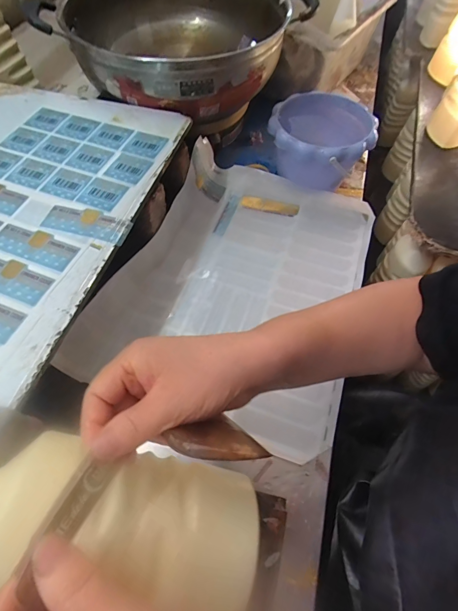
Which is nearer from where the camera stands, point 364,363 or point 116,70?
point 364,363

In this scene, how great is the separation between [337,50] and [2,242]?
24.33 inches

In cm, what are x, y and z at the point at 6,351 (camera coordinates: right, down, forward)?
(-19.6, 4.0, 30.8)

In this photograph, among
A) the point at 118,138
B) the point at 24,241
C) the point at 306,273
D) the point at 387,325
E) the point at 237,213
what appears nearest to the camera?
the point at 387,325

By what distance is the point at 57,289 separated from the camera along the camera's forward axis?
1.107 feet

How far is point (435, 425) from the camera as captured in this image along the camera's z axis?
26.5 centimetres

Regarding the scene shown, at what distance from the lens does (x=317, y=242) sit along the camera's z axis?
1.778 feet

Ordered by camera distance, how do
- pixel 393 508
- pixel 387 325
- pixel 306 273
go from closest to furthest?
pixel 393 508 → pixel 387 325 → pixel 306 273

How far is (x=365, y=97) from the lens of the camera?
2.630 ft

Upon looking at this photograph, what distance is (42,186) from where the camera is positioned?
1.349 feet

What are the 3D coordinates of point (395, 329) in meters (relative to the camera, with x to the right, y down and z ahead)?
(0.151, 0.022, 0.317)

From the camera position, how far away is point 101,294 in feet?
1.413

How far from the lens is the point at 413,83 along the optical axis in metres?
0.974

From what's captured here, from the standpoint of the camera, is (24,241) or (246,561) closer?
(246,561)

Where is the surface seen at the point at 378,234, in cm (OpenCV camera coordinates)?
(38.1, -18.0, 89.1)

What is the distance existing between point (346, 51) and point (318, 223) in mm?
376

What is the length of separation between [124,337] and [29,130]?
0.306 m

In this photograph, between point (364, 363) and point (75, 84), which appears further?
point (75, 84)

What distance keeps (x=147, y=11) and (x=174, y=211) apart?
0.373m

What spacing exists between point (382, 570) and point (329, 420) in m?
0.163

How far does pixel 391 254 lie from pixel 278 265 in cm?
29.5

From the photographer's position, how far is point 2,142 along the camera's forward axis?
0.456 meters

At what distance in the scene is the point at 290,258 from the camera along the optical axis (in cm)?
52.0
